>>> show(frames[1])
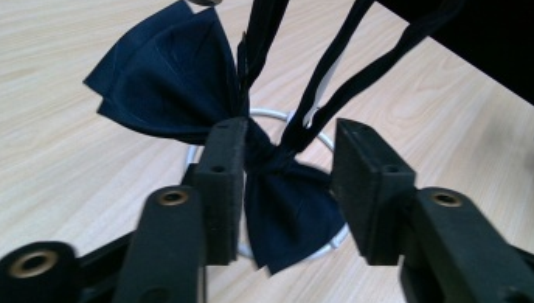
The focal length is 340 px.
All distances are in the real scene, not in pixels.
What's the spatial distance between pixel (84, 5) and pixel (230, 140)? It comes to 0.325 meters.
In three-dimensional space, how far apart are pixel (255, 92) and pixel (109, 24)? 0.157 meters or so.
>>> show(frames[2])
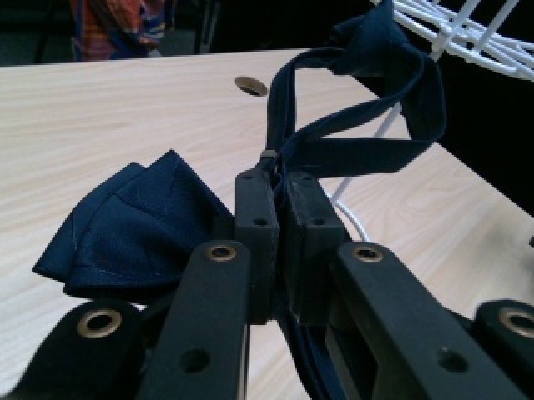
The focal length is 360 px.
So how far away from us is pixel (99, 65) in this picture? 0.411 meters, roughly.
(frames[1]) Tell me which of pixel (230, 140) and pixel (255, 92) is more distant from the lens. Pixel (255, 92) lies farther out.
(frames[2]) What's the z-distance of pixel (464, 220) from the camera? 0.473 meters, roughly.
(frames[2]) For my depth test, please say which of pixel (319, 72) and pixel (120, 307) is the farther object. Pixel (319, 72), by depth.
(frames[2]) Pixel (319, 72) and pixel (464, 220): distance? Just about 0.337 meters.
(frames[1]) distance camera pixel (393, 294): It's 0.234 meters away.
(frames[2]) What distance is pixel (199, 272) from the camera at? Close to 0.070 meters.
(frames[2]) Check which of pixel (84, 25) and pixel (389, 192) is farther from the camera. Pixel (84, 25) is further.
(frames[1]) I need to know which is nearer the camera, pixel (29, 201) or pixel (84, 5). Pixel (29, 201) is the nearer one.
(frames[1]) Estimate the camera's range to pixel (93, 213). About 0.212 meters.
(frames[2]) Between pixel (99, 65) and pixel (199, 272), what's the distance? 0.422 meters or so.
